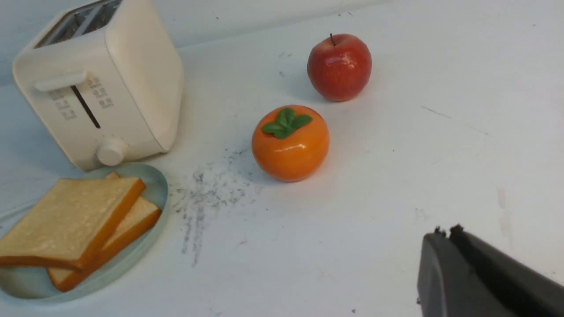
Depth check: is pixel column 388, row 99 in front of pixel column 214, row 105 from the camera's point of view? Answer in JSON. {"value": true}
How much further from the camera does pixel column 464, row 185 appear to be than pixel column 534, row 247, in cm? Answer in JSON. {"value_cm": 6.3}
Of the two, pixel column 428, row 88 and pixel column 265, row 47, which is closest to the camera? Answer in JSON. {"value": "pixel column 428, row 88"}
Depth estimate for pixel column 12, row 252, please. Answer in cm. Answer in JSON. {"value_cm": 39.0}
